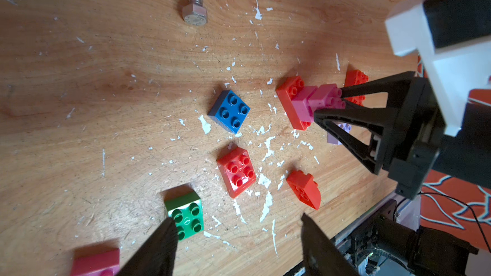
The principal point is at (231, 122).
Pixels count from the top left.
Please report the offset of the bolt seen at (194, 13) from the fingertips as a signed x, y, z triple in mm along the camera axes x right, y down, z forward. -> (-36, -139, 72)
